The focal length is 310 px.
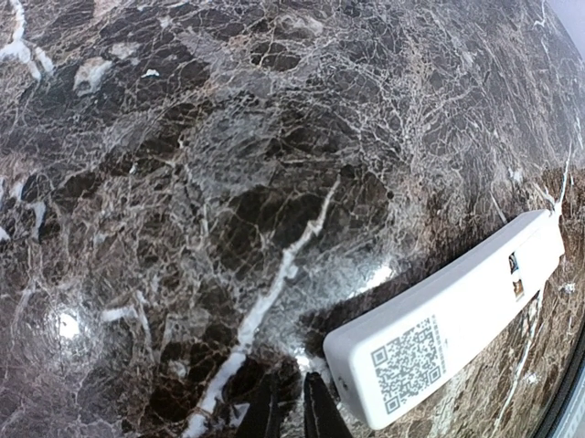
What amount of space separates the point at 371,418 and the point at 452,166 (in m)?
0.115

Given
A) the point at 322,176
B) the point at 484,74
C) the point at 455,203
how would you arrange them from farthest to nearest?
the point at 484,74
the point at 455,203
the point at 322,176

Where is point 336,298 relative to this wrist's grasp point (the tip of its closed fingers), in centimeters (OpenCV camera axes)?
(1.6, -2.6, 1.5)

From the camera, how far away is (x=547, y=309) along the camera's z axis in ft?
0.515

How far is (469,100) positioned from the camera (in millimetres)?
148

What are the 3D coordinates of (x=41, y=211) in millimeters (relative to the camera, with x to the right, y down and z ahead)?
(-77, -3, 79)

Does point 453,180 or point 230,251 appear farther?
point 453,180

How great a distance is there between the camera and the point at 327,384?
0.102 m

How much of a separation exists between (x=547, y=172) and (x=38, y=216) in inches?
11.48

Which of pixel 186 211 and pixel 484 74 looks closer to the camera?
pixel 186 211

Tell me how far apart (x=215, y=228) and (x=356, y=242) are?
0.051 metres

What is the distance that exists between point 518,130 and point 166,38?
8.37 inches

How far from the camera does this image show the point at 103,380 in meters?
0.079

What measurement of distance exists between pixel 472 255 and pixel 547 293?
0.112 m

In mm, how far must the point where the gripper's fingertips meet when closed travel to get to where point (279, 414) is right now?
15

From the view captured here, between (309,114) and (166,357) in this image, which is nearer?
(166,357)

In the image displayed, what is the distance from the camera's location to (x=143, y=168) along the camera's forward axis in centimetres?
9.2

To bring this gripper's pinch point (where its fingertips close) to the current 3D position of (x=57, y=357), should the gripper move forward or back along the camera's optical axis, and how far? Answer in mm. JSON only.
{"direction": "back", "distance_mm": 18}

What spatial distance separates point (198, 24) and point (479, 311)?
157 millimetres

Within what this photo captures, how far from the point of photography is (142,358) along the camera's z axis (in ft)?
0.276

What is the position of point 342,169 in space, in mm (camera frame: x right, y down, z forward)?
(21, -19, 114)

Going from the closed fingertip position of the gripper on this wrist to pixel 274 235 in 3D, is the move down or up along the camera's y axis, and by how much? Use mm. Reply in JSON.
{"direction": "up", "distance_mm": 49}

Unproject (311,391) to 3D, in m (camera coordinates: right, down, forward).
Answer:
(0.007, 0.048, 0.078)

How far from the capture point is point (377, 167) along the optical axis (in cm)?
11.9

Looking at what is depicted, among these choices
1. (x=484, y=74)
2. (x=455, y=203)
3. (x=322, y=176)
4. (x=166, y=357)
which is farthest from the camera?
(x=484, y=74)

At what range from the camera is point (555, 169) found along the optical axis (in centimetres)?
18.1

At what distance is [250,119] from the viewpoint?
0.344 ft
